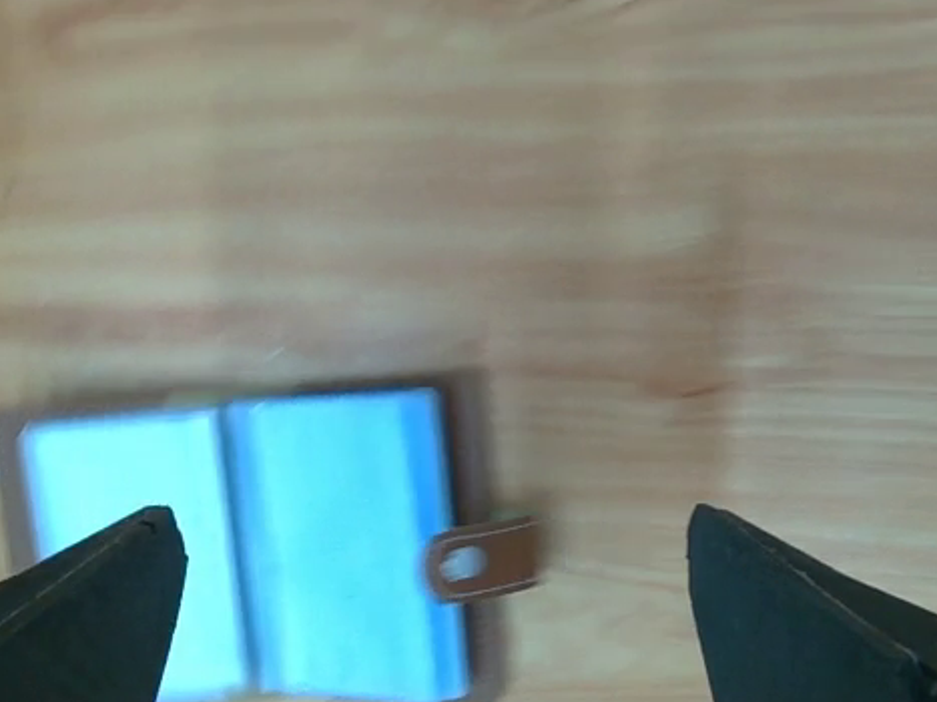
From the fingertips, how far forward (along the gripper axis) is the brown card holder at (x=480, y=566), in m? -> 0.046
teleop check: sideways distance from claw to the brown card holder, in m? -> right 0.019
